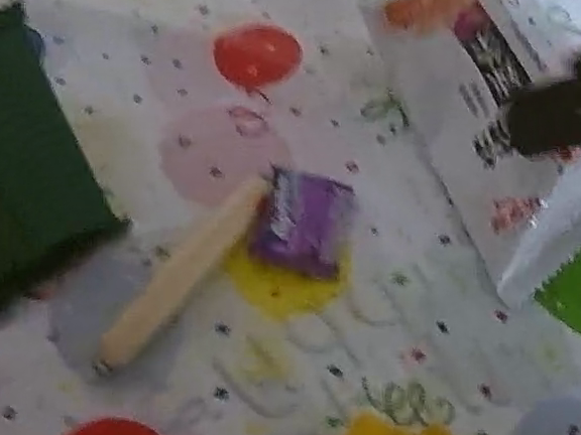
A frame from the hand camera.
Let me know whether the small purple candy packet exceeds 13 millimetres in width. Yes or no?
Yes.
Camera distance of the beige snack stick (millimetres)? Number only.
226
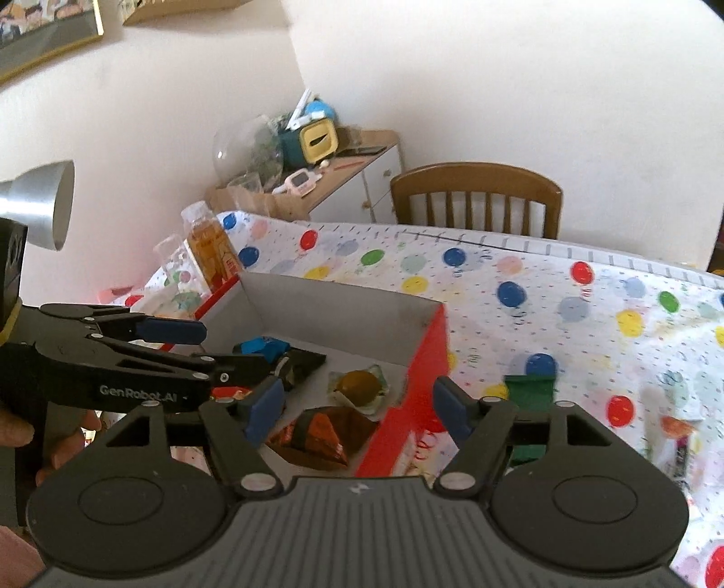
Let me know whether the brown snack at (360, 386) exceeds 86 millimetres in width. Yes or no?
No.
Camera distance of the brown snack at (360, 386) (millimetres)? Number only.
341
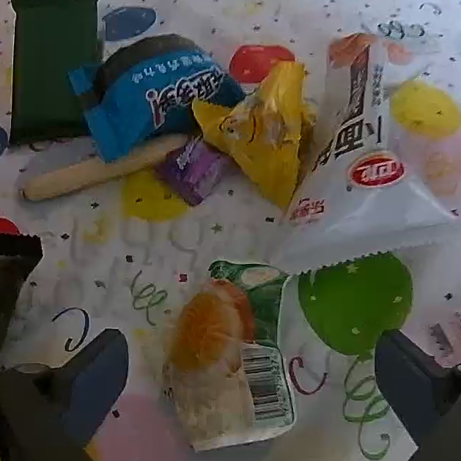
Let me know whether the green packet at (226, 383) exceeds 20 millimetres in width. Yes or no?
Yes.
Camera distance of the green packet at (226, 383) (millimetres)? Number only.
151
